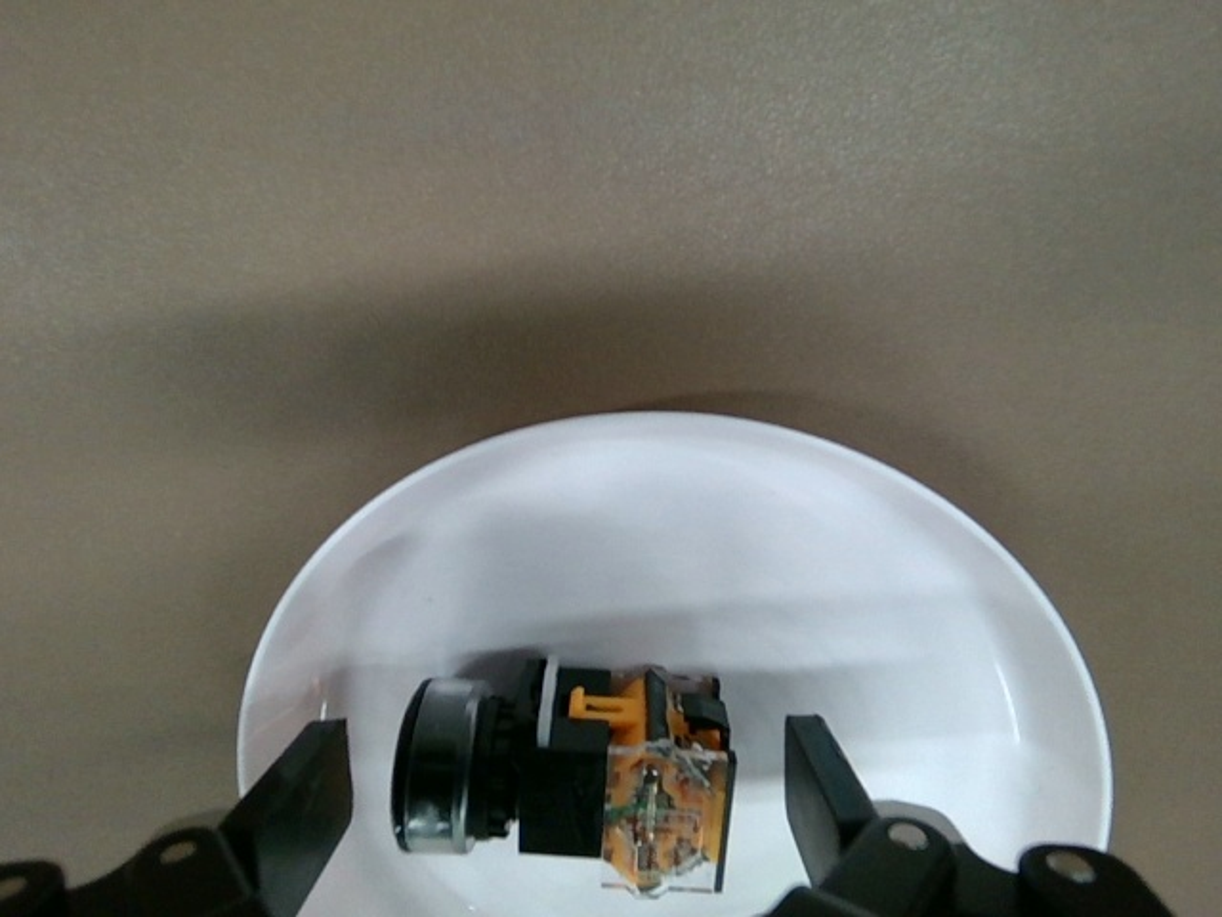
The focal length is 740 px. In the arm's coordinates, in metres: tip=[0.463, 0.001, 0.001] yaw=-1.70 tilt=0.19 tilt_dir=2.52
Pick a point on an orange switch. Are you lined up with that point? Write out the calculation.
Orange switch: at (571, 774)
Going straight down, the gripper lands at: (566, 730)
Gap right in the picture ≈ 0.004 m
Gap up in the picture ≈ 0.005 m (as if seen from straight overhead; perspective puts the point's pixel below the landing spot)
Picture right, in the arm's axes = (cos(yaw), sin(yaw)) = (cos(-1.70), sin(-1.70)) = (-0.129, -0.992)
Picture up, in the arm's axes = (-sin(yaw), cos(yaw)) = (0.992, -0.129)
Move = gap right · picture right + gap up · picture up = 0.004 · (-0.129, -0.992) + 0.005 · (0.992, -0.129) = (0.004, -0.005) m
Goal = tip + move = (0.463, 0.001) + (0.004, -0.005) = (0.467, -0.004) m
Distance to move = √(0.004² + (-0.005)²) = 0.006 m
Lined up (within 0.02 m)? 0.006 < 0.02, so yes
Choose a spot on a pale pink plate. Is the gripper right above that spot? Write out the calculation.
Pale pink plate: at (669, 478)
Going straight down, the gripper lands at: (566, 730)
Gap right in the picture ≈ 0.023 m
Gap up in the picture ≈ 0.057 m
Picture right, in the arm's axes = (cos(yaw), sin(yaw)) = (cos(-1.70), sin(-1.70)) = (-0.129, -0.992)
Picture up, in the arm's axes = (-sin(yaw), cos(yaw)) = (0.992, -0.129)
Move = gap right · picture right + gap up · picture up = 0.023 · (-0.129, -0.992) + 0.057 · (0.992, -0.129) = (0.054, -0.030) m
Goal = tip + move = (0.463, 0.001) + (0.054, -0.030) = (0.517, -0.029) m
Distance to move = √(0.054² + (-0.030)²) = 0.062 m
Lined up (within 0.02 m)? 0.062 ≥ 0.02, so no
